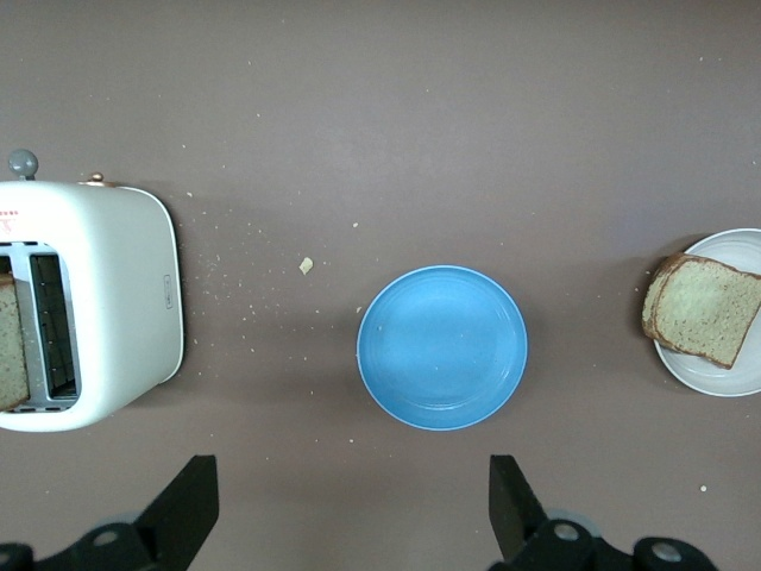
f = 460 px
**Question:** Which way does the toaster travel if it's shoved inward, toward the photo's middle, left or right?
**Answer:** Right.

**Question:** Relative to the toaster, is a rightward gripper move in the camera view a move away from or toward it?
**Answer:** Away from.

